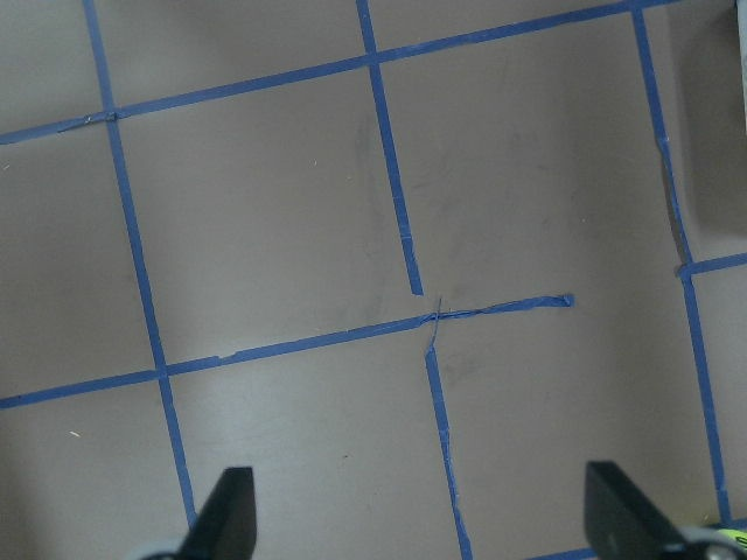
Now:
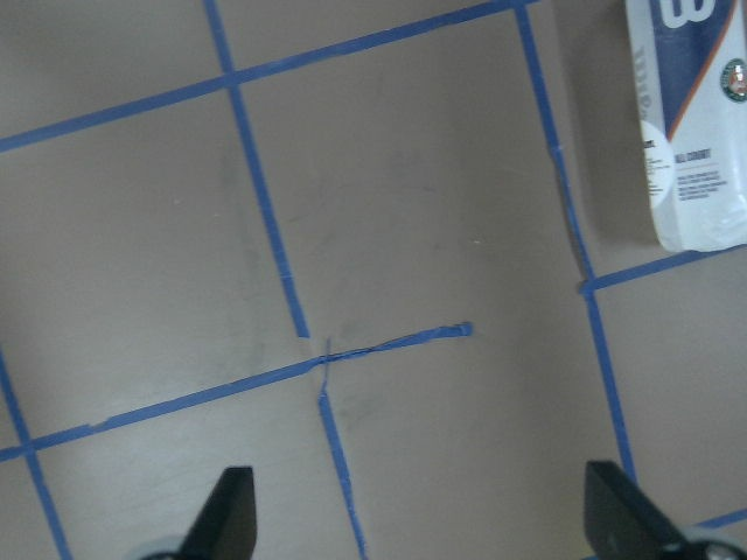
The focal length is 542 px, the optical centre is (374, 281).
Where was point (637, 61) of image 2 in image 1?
[745, 65]
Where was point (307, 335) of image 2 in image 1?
[421, 293]
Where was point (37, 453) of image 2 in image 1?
[170, 378]
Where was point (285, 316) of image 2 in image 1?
[402, 274]
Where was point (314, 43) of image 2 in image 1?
[451, 33]
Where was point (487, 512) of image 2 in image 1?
[574, 477]
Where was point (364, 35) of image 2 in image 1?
[496, 28]
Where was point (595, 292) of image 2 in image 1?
[693, 276]
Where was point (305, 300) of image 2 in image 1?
[421, 260]
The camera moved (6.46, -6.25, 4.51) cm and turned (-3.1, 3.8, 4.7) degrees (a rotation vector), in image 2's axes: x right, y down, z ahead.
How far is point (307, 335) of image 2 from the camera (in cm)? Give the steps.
Match in image 1: (421, 293)
Lens distortion: small
Corrected for the turn = (421, 293) rotated by (3.1, -3.8, -4.7) degrees = (385, 261)
Disparity in x = 385 - 307 = 78 px
Pixels from centre = 385 - 374 = 11 px
Depth = (focal length * move right - pixels from centre * move ahead) / disparity = (542 * 6.46 - 11 * 4.51) / 78 = (3501.32 - 49.61) / 78 = 3451.71 / 78 = 44.3 cm
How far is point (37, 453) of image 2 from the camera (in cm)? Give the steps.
Match in image 1: (170, 378)
Lens distortion: small
Corrected for the turn = (170, 378) rotated by (3.1, -3.8, -4.7) degrees = (138, 368)
Disparity in x = 138 - 37 = 101 px
Pixels from centre = 138 - 374 = -236 px
Depth = (focal length * move right - pixels from centre * move ahead) / disparity = (542 * 6.46 - (-236) * 4.51) / 101 = (3501.32 - (-1064.36)) / 101 = 4565.68 / 101 = 45.2 cm
